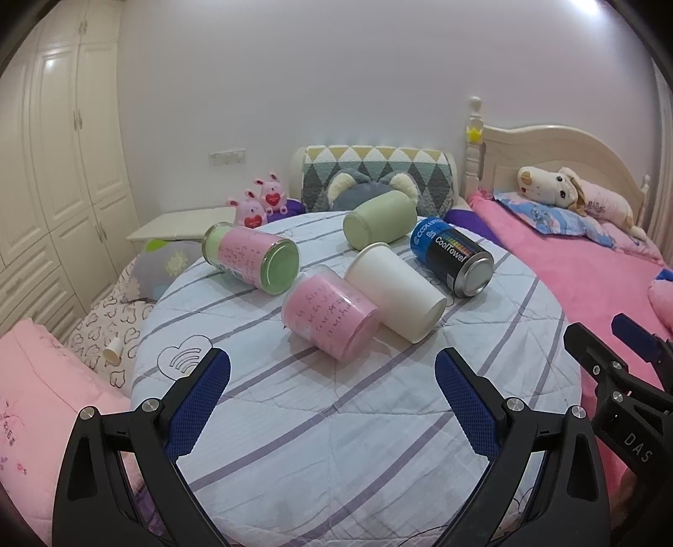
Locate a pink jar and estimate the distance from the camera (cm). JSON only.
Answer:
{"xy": [330, 318], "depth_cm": 19.9}

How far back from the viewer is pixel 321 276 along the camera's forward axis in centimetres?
22.1

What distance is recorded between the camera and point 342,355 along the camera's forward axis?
195mm

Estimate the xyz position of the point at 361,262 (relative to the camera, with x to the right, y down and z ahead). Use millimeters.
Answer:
(29, -13, 243)

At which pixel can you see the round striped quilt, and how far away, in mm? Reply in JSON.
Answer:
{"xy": [345, 421], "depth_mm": 169}

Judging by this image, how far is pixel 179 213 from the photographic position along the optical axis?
146.4 centimetres

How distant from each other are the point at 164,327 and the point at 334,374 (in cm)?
20.0

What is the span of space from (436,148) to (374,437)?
126.7cm

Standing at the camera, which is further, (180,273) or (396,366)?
(180,273)

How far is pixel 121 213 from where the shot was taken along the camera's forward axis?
139.2cm

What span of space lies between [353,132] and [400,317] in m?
1.147

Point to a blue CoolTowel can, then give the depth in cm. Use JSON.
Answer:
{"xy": [452, 257], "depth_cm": 27.5}

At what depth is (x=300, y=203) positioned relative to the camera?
1095mm

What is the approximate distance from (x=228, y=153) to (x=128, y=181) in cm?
95.3

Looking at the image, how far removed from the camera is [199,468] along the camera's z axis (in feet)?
0.418

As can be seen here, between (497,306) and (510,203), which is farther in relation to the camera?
(510,203)

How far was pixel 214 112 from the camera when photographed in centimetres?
111.3

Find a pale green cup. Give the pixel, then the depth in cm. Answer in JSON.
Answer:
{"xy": [381, 223], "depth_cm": 36.7}

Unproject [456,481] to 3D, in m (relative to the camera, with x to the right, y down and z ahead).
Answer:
(0.084, 0.136, 0.117)

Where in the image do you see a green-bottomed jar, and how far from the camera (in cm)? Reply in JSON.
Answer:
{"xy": [253, 257], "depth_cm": 27.6}

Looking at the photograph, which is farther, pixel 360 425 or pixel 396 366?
pixel 396 366

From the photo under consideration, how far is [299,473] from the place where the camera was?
0.133 meters
